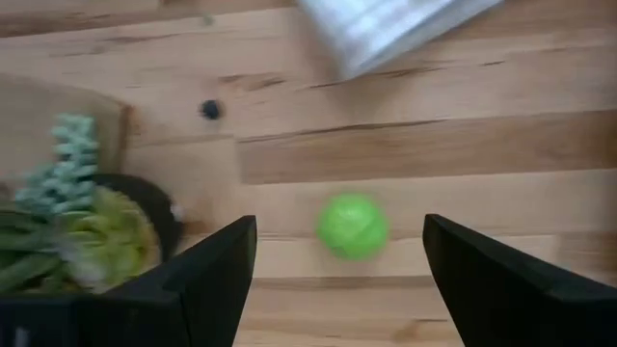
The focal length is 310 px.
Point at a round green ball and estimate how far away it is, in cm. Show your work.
Location: (352, 226)
Edges: (328, 202), (378, 252)
Apparent span = sqrt((378 - 328)^2 + (252 - 202)^2) = 71 px
Real span: about 5.2 cm
Distance = focal length * real span / apparent span = 310 * 5.2 / 71 = 22.7 cm
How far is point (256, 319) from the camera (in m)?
0.30
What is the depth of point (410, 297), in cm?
27.7
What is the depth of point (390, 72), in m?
0.23
